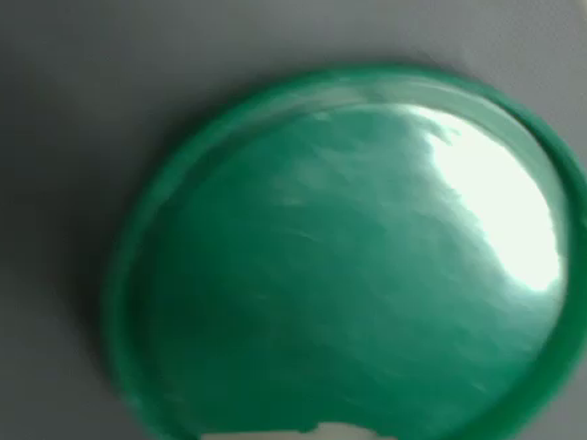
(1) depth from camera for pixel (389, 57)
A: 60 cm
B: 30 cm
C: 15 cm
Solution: C
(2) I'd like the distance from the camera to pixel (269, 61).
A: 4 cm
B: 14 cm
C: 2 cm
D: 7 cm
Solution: B
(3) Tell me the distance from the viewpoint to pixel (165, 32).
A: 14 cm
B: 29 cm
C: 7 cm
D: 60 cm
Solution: A
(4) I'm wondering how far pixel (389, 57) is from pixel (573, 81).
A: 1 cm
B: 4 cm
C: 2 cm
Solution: B
